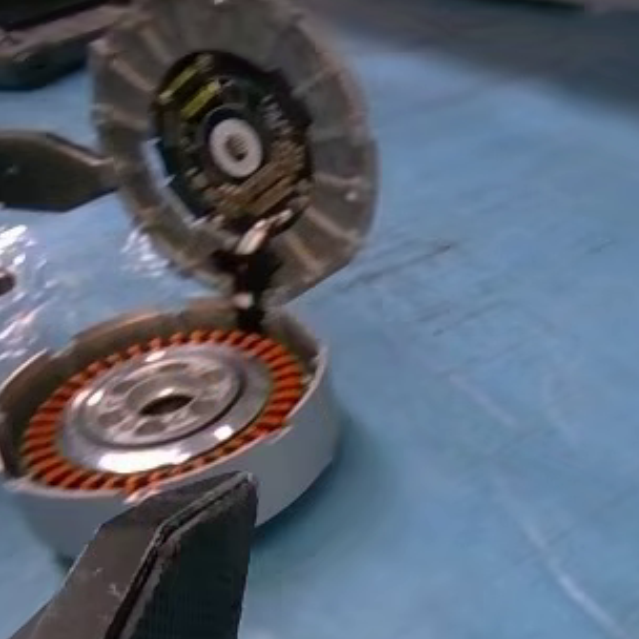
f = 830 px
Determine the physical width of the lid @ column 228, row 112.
9 cm or so.
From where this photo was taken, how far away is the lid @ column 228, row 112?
23 cm or so.
